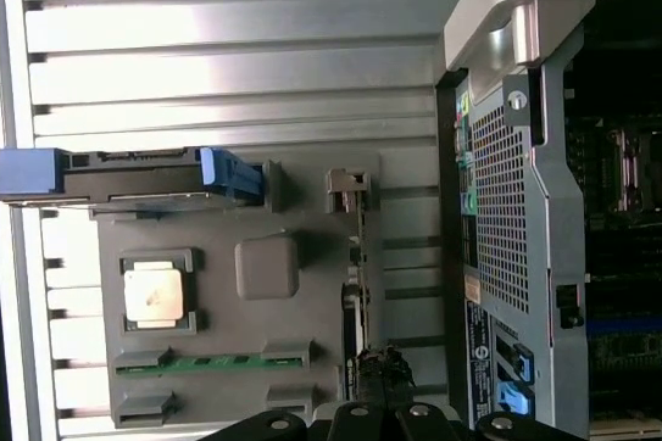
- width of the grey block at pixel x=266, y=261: 29 millimetres
